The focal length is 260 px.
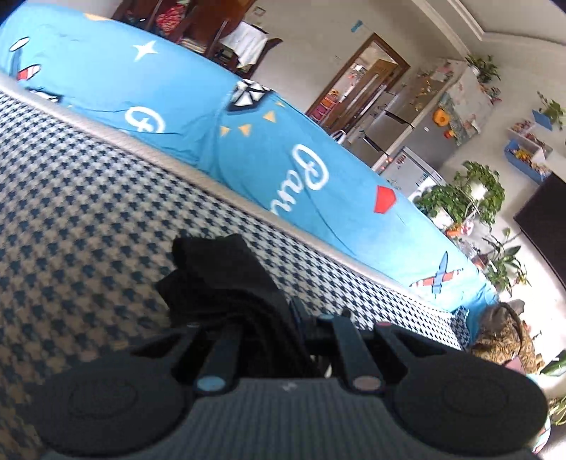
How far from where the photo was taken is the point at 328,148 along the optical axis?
1.446 feet

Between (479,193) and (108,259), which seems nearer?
(108,259)

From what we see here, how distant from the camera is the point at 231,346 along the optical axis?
0.076 metres

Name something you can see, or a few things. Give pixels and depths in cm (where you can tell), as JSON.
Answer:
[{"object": "steel fridge", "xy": [407, 138], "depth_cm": 202.5}, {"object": "bright blue cover", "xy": [219, 152], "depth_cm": 39.4}, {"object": "black garment", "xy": [226, 279]}, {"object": "wooden doorway", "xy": [357, 81], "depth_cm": 394.7}]

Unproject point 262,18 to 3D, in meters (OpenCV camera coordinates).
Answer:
(-0.382, -3.265, 2.766)

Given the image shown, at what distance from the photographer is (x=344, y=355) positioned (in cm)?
7.1

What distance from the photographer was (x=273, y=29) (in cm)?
288.6

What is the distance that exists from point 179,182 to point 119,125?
0.156 m

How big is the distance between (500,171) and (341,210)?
2.036m

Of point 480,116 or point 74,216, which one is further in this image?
point 480,116

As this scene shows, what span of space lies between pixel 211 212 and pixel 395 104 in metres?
2.641

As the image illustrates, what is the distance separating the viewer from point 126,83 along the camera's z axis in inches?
12.18

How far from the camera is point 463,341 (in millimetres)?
643

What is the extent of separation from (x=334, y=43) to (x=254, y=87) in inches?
153.32

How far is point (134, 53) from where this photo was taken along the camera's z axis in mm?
291

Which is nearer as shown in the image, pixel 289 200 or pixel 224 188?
pixel 224 188

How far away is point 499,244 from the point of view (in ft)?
4.644

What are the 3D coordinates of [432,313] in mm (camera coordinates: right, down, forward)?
(395, 190, 631)
